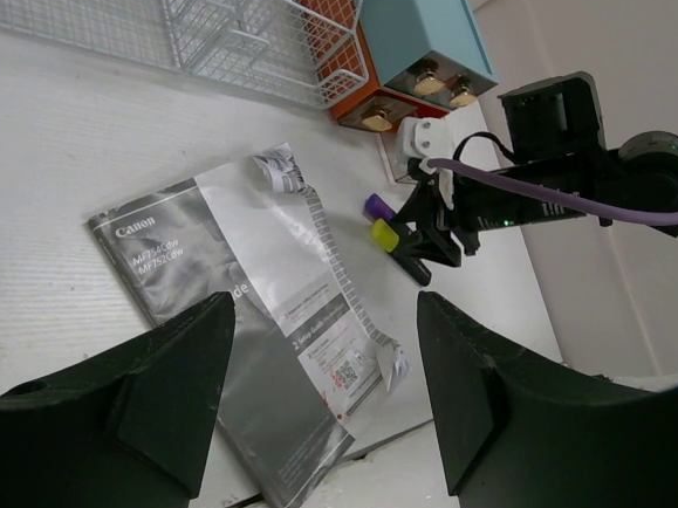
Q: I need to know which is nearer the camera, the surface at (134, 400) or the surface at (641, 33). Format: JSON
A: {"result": "surface at (134, 400)"}
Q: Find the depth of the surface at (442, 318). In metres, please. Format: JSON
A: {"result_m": 0.115}
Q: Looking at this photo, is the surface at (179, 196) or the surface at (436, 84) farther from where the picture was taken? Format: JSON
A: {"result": "surface at (436, 84)"}
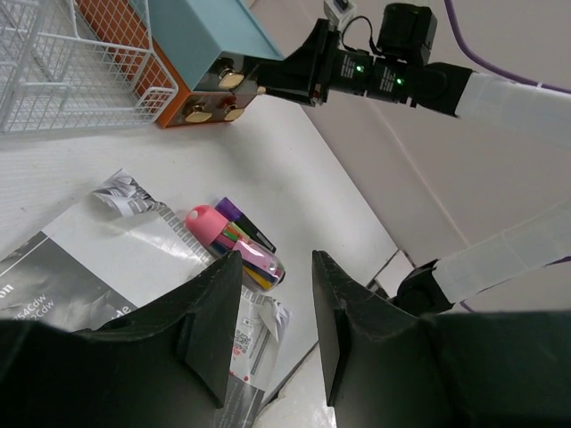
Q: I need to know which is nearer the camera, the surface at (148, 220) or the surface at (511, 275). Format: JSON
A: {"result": "surface at (148, 220)"}
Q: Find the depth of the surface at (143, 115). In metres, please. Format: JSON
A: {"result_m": 0.468}
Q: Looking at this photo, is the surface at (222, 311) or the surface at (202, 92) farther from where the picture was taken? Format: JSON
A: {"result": "surface at (202, 92)"}
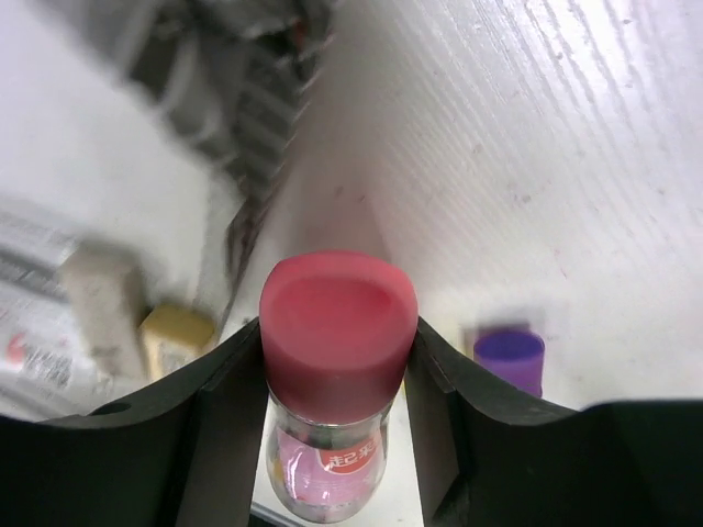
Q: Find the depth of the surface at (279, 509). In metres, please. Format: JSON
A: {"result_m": 0.343}
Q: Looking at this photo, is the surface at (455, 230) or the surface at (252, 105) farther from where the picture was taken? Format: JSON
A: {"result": "surface at (455, 230)"}
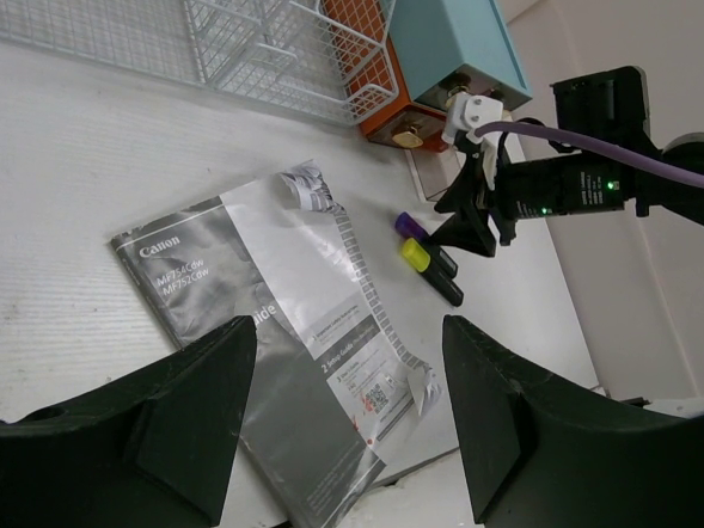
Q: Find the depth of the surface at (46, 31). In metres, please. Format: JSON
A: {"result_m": 0.335}
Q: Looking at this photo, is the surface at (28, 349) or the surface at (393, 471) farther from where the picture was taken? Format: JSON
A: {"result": "surface at (393, 471)"}
